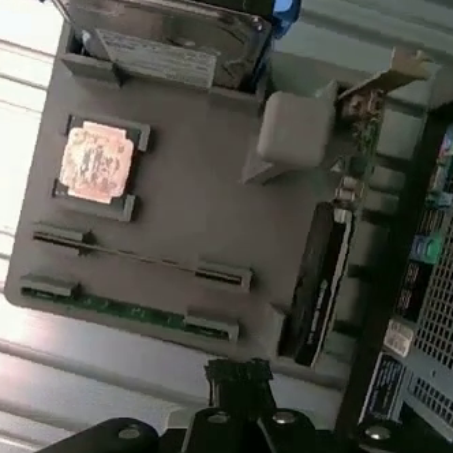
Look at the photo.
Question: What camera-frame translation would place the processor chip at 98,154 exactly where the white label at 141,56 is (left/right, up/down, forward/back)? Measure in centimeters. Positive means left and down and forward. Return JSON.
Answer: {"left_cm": -3.3, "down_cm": -4.9, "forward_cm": -5.0}

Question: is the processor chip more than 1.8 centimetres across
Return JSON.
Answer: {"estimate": true}

